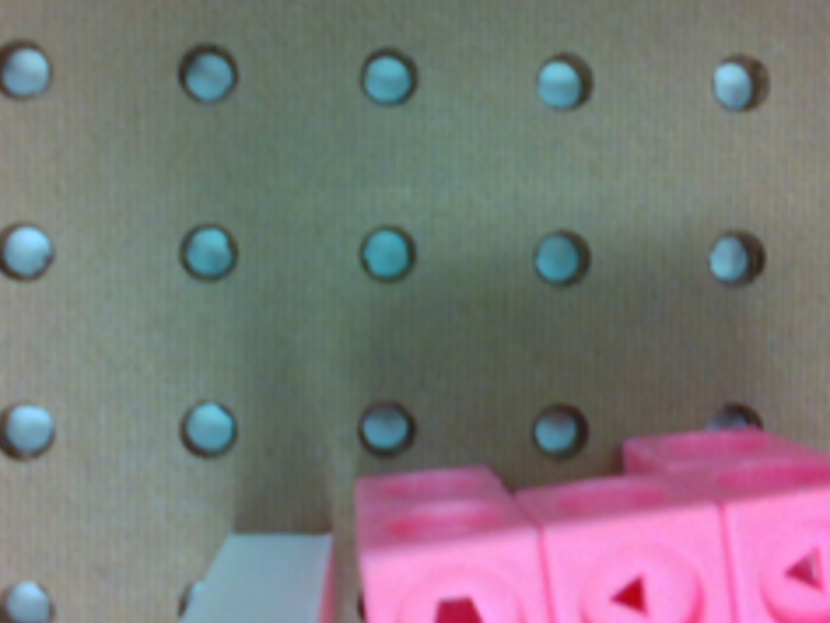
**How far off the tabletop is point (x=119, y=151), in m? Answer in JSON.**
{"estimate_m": 0.000}

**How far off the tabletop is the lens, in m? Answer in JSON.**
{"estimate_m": 0.152}

